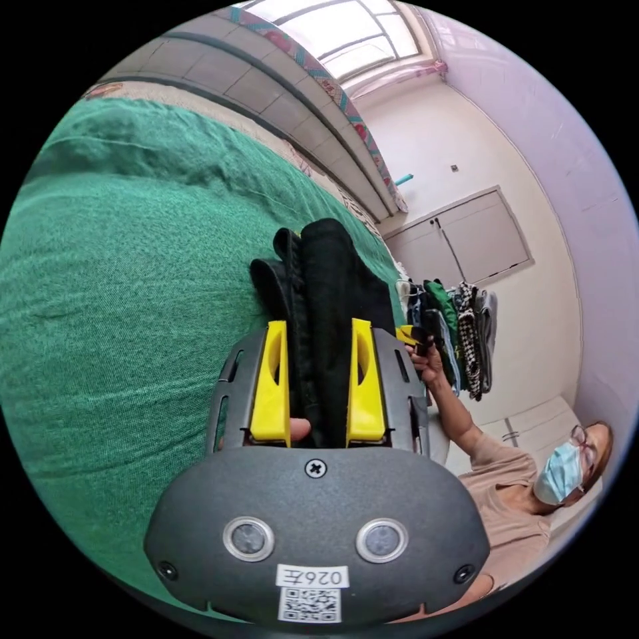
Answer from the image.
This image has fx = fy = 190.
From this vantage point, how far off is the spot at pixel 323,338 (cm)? Approx. 21.2 cm.
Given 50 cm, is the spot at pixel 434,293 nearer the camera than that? No.
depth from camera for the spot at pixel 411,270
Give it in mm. Approx. 3323 mm.
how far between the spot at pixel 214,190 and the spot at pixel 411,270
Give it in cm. Approx. 373.8 cm.
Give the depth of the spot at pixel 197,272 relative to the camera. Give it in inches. Approx. 7.1 in.
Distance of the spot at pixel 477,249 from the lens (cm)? Approx. 257.7 cm.
